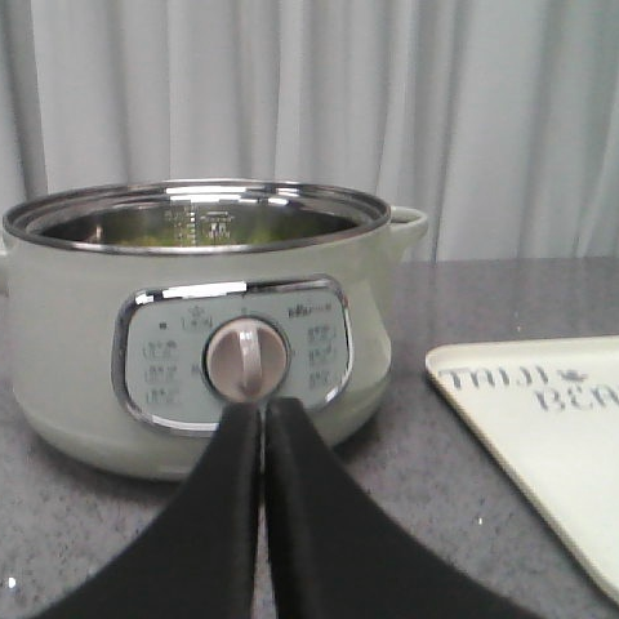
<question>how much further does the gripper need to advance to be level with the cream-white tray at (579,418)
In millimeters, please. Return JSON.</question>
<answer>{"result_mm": 246}</answer>
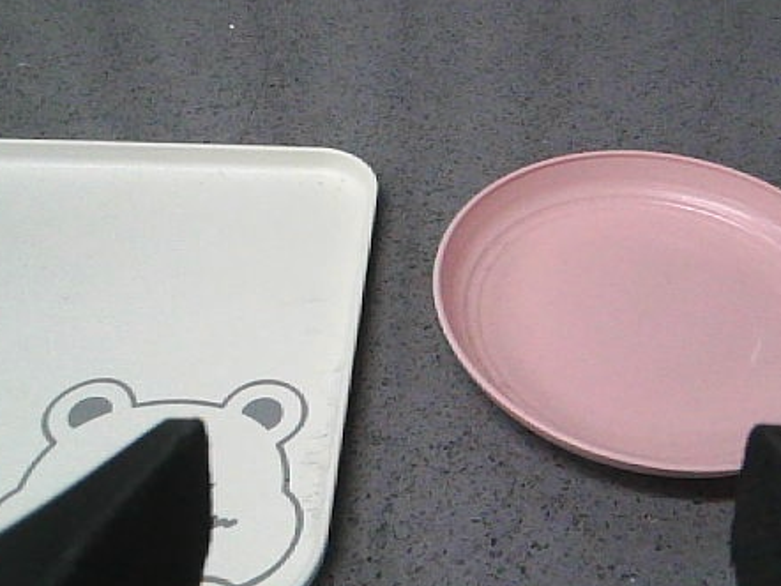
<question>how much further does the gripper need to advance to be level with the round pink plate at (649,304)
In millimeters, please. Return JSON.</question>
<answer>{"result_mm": 277}</answer>
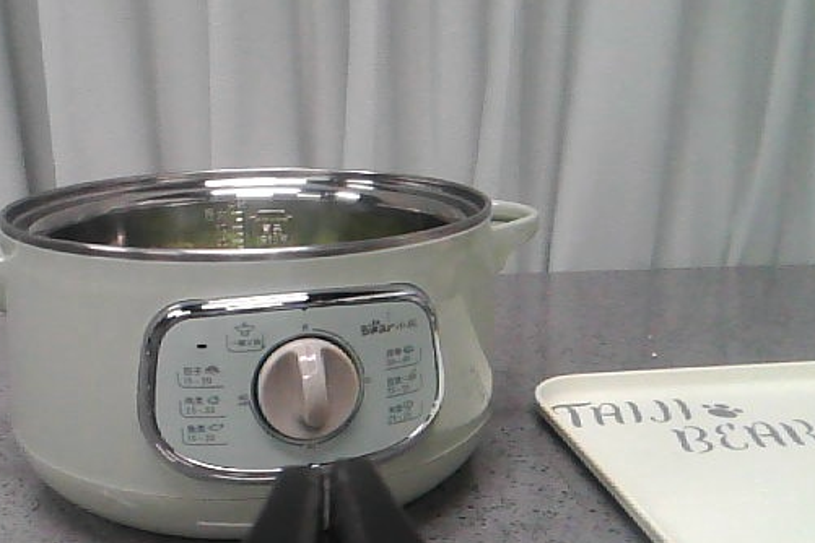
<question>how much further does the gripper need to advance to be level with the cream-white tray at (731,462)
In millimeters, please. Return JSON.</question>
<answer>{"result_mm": 248}</answer>
